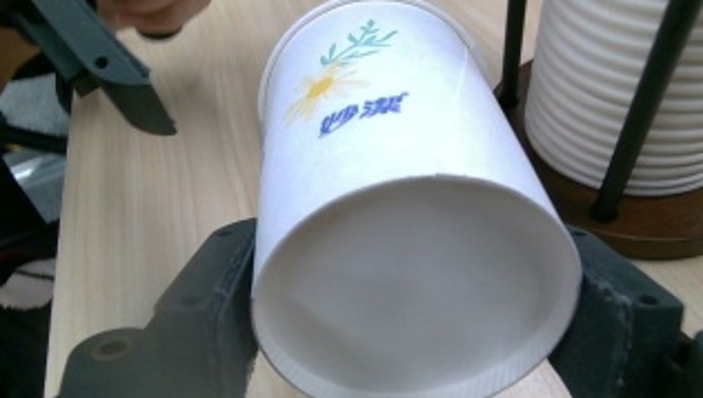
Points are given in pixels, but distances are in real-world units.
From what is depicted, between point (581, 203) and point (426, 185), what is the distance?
126 mm

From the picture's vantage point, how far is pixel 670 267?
6.11 inches

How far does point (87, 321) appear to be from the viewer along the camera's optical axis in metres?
0.18

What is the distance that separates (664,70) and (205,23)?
0.862 feet

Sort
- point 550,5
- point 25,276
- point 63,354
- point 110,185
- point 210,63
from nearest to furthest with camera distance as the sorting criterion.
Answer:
point 550,5
point 63,354
point 110,185
point 210,63
point 25,276

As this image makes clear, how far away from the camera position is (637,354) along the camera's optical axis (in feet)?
0.21

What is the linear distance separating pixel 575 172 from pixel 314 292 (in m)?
0.13

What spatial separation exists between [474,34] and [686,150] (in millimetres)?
135

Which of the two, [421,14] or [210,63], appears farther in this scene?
[210,63]

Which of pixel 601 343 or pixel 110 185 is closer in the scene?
pixel 601 343

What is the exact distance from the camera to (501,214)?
6.1 centimetres

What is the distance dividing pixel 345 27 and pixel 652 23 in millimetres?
78

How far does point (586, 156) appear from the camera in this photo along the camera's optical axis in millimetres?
158

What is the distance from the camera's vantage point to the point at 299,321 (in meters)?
0.07

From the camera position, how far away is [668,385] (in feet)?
0.21

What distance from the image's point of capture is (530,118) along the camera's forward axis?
0.18m

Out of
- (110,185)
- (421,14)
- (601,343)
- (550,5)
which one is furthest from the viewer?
(110,185)

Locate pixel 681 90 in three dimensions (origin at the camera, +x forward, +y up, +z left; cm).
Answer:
(12.9, 2.9, -8.8)

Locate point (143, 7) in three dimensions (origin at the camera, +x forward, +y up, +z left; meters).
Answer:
(0.189, 0.073, 0.080)

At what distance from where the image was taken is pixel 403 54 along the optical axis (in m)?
0.08

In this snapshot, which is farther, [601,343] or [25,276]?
[25,276]

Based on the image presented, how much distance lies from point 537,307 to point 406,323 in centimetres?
2.0

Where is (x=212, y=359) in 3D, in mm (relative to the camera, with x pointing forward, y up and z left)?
(62, -21, 18)
